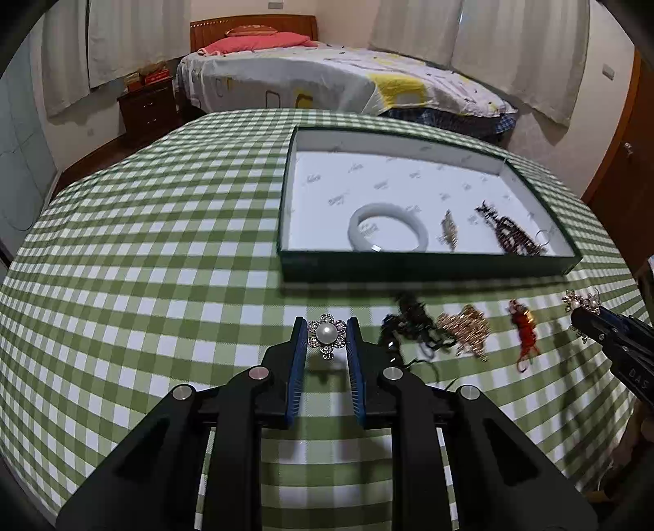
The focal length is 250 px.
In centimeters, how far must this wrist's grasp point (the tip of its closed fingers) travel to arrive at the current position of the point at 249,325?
5.4

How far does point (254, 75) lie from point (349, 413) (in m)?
1.029

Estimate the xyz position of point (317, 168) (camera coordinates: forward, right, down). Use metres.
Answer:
(0.273, -0.011, -0.109)

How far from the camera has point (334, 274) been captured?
16.9 centimetres

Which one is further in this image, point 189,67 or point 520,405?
point 189,67

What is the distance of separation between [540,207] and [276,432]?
0.381 metres

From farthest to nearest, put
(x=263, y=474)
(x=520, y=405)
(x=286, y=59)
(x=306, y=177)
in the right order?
(x=286, y=59) → (x=306, y=177) → (x=520, y=405) → (x=263, y=474)

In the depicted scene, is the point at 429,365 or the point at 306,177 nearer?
the point at 429,365

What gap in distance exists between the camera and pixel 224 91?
0.943m

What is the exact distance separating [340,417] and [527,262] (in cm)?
19.6

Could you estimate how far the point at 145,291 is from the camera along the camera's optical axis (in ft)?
0.523

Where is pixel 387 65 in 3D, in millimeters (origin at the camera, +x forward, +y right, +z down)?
(701, 224, -731)

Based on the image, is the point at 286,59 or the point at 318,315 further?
the point at 286,59

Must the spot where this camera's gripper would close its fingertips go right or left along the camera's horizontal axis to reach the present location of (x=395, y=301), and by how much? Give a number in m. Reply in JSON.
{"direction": "right", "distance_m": 0.049}

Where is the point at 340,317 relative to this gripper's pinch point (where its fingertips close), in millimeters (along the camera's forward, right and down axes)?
(31, 9, 1)

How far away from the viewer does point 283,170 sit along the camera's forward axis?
27.0 cm

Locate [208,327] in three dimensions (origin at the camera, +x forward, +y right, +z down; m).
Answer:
(0.149, -0.078, 0.042)

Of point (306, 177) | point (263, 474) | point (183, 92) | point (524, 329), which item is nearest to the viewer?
point (263, 474)

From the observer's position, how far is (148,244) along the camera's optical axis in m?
0.188

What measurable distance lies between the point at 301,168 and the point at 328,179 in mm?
36

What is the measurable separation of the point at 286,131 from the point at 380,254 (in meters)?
0.332

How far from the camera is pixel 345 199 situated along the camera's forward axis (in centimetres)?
23.9

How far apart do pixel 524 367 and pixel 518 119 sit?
1.814 metres

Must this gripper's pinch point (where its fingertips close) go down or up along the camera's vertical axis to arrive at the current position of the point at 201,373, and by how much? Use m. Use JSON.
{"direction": "down", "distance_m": 0.032}

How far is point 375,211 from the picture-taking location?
22.2cm

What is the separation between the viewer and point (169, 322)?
0.147m

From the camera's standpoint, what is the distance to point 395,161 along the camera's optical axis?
0.988 feet
